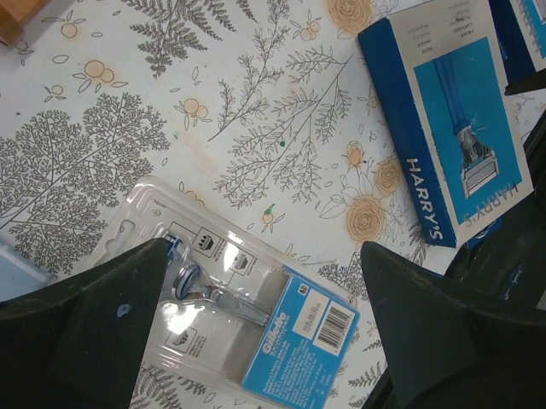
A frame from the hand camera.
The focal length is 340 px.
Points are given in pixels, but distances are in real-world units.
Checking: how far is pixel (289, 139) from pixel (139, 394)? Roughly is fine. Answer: 20 centimetres
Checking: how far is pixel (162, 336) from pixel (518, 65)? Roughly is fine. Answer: 38 centimetres
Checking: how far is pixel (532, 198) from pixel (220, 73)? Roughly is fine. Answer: 36 centimetres
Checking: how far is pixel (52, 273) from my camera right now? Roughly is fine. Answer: 20 centimetres
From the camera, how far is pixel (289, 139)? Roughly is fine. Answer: 25 centimetres
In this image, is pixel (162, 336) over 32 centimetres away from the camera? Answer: No
